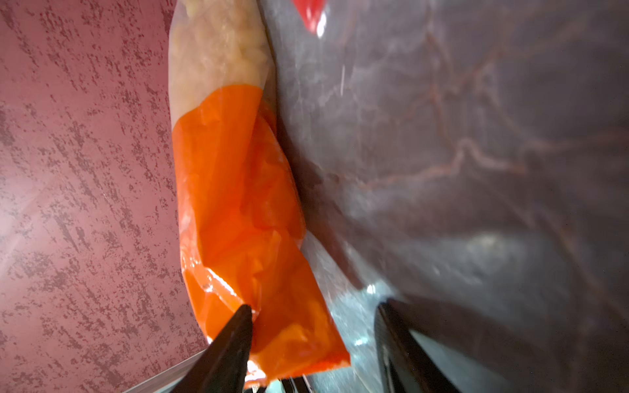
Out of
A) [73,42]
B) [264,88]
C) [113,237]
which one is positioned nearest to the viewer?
[264,88]

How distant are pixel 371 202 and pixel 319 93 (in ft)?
0.15

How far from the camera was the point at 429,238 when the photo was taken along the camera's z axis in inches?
2.47

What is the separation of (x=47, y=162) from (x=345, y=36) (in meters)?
0.38

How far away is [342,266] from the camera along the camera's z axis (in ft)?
0.35

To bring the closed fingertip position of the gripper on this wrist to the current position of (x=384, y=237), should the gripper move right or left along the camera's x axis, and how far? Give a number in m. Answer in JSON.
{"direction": "right", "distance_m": 0.027}

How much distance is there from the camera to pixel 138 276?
37.2 centimetres

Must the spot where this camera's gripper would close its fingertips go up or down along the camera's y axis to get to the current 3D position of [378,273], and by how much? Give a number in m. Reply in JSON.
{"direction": "up", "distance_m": 0.020}

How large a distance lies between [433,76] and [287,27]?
0.258 ft

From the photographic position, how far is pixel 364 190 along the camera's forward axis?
0.08m

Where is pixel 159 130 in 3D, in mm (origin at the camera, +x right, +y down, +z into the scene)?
(-212, -80, 311)

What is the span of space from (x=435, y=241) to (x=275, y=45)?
0.383 ft

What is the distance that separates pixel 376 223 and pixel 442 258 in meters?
0.02

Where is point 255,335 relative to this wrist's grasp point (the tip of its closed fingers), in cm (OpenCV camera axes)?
(-2.3, 0.8, 0.1)

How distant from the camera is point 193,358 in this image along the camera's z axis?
50.1cm

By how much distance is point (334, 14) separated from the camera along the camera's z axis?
7.4 centimetres

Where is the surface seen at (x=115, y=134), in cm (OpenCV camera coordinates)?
(-25.5, -6.9, 28.9)

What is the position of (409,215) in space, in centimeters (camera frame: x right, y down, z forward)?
(3.0, 0.7, 6.7)

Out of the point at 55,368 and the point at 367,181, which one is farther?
the point at 55,368

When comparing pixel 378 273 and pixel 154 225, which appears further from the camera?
pixel 154 225

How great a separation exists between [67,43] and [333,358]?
380 millimetres

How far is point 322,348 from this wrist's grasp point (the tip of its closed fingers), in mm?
15

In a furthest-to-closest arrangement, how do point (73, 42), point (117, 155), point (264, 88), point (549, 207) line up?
point (117, 155) → point (73, 42) → point (264, 88) → point (549, 207)

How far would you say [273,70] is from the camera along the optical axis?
0.13 meters

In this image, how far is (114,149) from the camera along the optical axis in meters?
0.29

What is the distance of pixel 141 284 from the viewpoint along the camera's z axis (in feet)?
1.25

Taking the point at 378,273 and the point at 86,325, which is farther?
the point at 86,325
